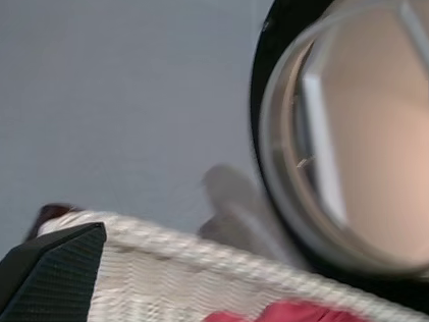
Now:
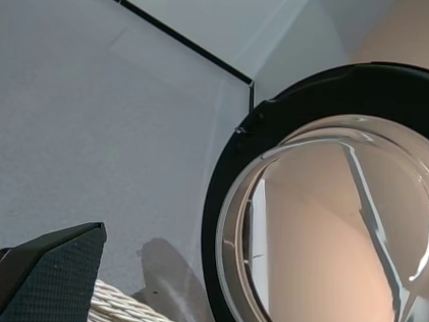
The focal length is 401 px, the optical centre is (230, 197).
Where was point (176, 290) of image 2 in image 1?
[246, 212]
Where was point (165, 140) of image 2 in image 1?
[205, 62]
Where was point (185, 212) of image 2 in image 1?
[241, 132]
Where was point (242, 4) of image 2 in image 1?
out of view
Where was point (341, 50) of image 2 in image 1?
out of view
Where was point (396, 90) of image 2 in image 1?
out of view
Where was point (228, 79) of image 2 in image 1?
out of view
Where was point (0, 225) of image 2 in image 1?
[65, 183]
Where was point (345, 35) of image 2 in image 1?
out of view
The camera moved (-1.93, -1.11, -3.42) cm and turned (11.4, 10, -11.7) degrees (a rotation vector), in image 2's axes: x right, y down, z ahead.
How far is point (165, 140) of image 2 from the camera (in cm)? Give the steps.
Match in image 1: (205, 62)
Lens distortion: small
Without the rotation = (205, 62) rotated by (-11.4, -10, 11.7) degrees = (156, 135)
Parallax in x = 156 − 165 = -9 px, too small to triangulate
Depth ≈ 115.6 cm
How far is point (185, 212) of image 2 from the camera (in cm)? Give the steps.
Match in image 1: (241, 132)
Lens distortion: small
Without the rotation = (241, 132) rotated by (-11.4, -10, 11.7) degrees = (176, 208)
Parallax in x = 176 − 185 = -9 px, too small to triangulate
Depth ≈ 99.5 cm
